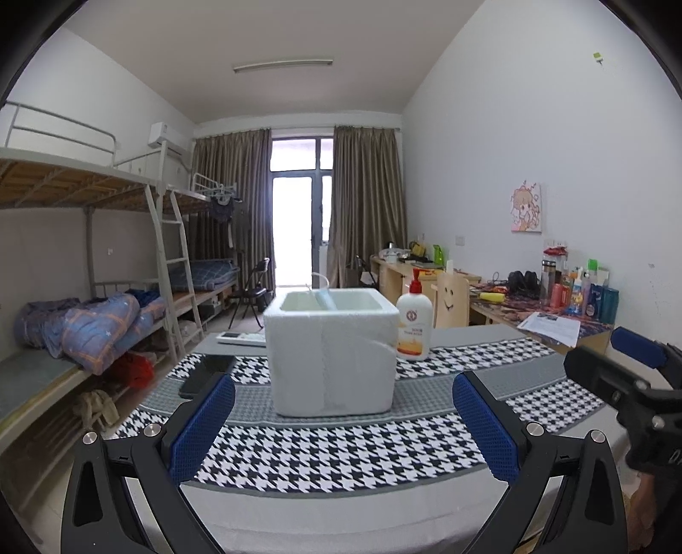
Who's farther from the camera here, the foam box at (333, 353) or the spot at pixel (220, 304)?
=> The spot at pixel (220, 304).
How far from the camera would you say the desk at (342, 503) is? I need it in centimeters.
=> 21.1 centimeters.
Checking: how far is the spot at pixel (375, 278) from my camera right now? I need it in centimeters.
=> 333.6 centimeters.
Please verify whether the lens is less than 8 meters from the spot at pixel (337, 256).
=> Yes.
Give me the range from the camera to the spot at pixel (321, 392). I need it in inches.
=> 13.7 inches.
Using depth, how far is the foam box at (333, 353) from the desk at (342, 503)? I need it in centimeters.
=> 18.8 centimeters.
